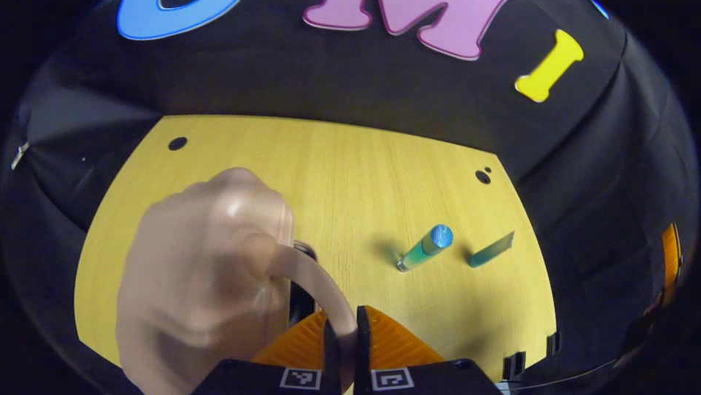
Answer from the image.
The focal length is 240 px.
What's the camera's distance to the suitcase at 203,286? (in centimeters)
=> 11.5 cm
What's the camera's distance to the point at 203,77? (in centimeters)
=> 38.8 cm
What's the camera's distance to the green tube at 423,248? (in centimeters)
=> 31.6 cm
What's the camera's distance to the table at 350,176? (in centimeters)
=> 49.4 cm
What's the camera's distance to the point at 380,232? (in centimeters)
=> 43.4 cm
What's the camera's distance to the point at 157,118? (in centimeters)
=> 48.7 cm
